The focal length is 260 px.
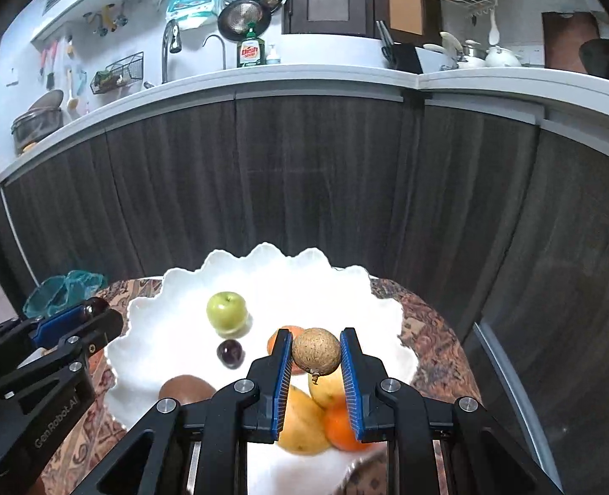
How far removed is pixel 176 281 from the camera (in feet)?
0.93

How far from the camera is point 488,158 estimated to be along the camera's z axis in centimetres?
31.5

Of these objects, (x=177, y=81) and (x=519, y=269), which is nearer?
(x=519, y=269)

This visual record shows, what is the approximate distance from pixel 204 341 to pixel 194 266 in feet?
1.81

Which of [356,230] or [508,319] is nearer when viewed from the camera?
[508,319]

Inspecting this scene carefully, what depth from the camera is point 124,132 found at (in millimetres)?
536

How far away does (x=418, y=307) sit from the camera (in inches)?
12.44

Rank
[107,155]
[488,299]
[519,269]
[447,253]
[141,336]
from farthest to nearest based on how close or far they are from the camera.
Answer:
[107,155], [447,253], [488,299], [519,269], [141,336]

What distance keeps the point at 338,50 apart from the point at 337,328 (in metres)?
1.11

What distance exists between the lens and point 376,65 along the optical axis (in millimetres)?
902

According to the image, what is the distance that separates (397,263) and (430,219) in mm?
253

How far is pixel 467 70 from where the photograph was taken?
0.969 feet

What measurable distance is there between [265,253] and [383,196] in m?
0.45

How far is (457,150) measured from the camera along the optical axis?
401 millimetres

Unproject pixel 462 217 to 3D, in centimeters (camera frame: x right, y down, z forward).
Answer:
(28.4, -6.0, 41.0)

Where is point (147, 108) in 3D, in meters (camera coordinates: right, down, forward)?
(-0.402, -0.364, 0.510)

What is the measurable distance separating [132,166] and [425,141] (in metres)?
0.76

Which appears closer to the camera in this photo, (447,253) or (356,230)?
(447,253)

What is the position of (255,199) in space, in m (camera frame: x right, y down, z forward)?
(-0.126, -0.125, 0.663)

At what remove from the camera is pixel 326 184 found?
645 millimetres

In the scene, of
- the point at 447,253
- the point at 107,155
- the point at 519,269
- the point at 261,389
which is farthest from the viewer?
the point at 107,155

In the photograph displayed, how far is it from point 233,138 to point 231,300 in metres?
0.46

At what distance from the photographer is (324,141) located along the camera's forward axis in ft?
1.93
